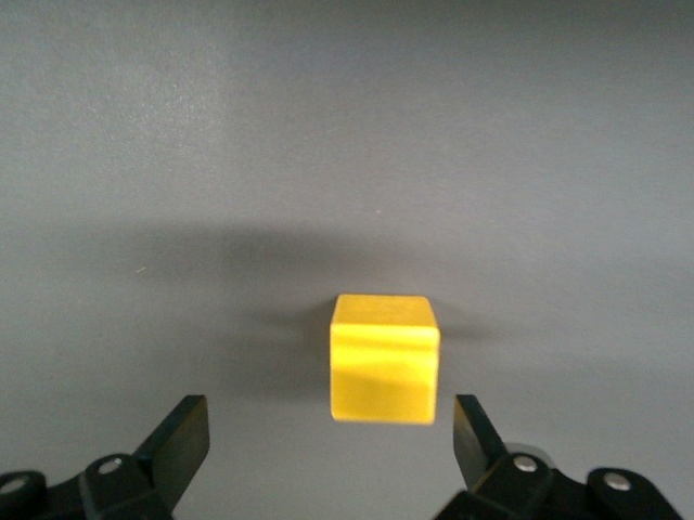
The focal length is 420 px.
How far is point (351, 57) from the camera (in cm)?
20.9
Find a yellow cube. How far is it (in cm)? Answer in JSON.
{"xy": [384, 336], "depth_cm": 17.8}
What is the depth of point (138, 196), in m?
0.226
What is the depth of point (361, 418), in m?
0.187
